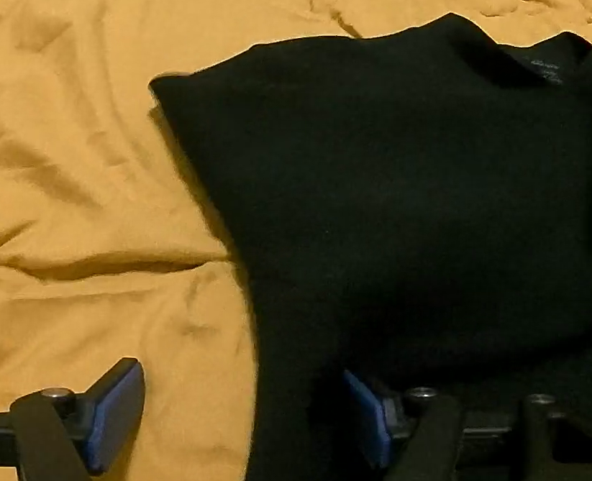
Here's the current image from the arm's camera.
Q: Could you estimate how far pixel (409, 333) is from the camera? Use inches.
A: Roughly 6.6 in from the viewpoint.
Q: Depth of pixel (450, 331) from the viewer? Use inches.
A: Close to 6.6 in.
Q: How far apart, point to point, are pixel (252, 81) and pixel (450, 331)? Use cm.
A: Straight line: 16.2 cm.
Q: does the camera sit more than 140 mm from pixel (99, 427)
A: no
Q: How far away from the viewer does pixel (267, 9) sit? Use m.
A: It's about 0.379 m away.
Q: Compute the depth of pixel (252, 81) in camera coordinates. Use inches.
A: I'd say 10.4 in.
